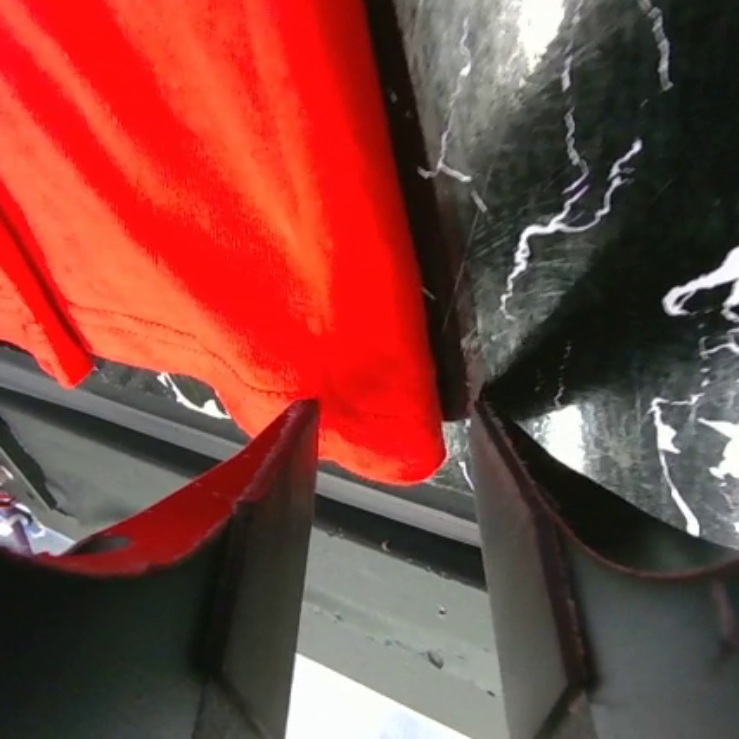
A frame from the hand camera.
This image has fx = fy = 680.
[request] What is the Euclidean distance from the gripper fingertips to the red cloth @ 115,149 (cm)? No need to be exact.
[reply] 8 centimeters
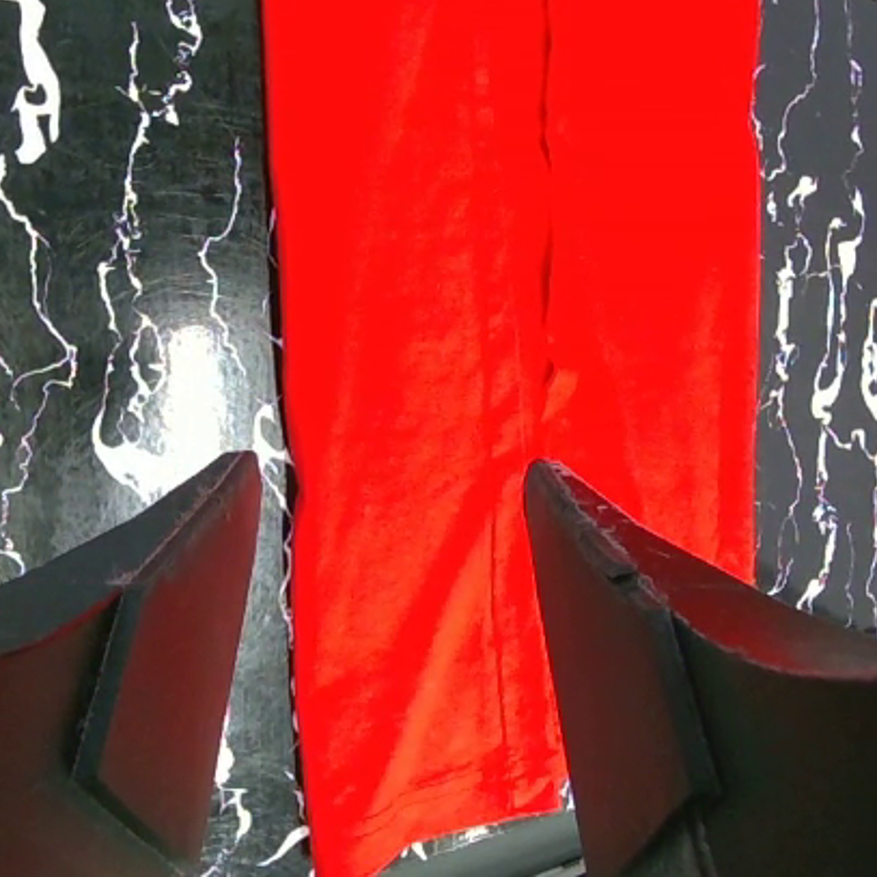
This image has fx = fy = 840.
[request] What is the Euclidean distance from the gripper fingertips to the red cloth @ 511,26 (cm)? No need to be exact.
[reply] 24 centimeters
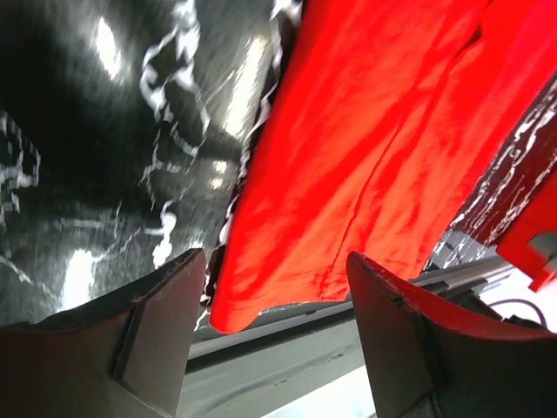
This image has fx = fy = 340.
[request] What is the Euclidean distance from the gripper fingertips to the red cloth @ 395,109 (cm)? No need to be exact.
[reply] 10 centimeters
